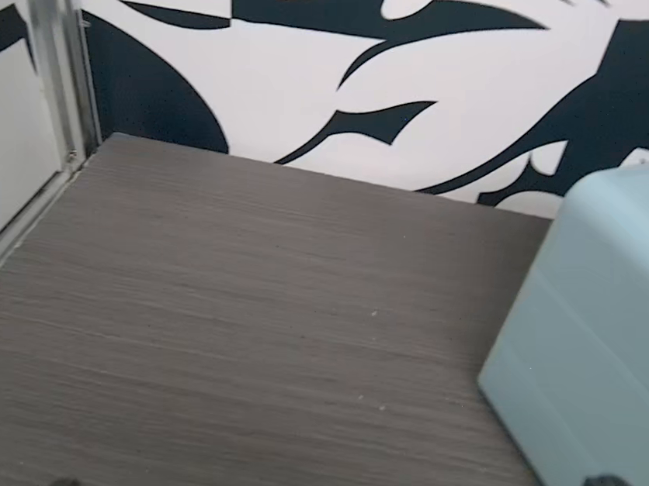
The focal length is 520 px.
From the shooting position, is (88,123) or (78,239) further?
(88,123)

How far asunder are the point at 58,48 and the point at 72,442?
1.062ft

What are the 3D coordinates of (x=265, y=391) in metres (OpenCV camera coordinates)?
(-0.037, 0.086, 0.333)

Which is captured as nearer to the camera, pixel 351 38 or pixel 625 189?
pixel 625 189

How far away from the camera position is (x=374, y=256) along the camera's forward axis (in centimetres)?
43.8

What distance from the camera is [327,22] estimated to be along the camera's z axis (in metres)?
0.443

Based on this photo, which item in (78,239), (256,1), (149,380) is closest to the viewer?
(149,380)

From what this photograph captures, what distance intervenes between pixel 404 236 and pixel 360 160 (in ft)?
0.321

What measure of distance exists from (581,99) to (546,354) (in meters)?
0.280

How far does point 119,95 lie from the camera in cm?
50.4

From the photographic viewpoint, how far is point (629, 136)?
479mm

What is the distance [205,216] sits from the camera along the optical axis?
17.73 inches

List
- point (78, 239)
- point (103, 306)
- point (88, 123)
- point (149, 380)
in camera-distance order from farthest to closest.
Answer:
point (88, 123) > point (78, 239) > point (103, 306) > point (149, 380)

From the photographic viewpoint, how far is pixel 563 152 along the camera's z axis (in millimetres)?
494

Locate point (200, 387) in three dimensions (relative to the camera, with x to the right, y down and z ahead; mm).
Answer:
(-77, 83, 328)

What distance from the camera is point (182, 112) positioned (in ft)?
1.667

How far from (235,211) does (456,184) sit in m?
0.224

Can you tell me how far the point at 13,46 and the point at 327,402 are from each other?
382 millimetres

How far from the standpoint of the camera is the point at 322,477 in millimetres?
299

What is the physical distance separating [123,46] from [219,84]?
0.093m

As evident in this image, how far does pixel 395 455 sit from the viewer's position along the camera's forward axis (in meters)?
0.314

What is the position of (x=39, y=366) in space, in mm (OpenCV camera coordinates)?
(-176, 70, 326)

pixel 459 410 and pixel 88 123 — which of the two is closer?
pixel 459 410
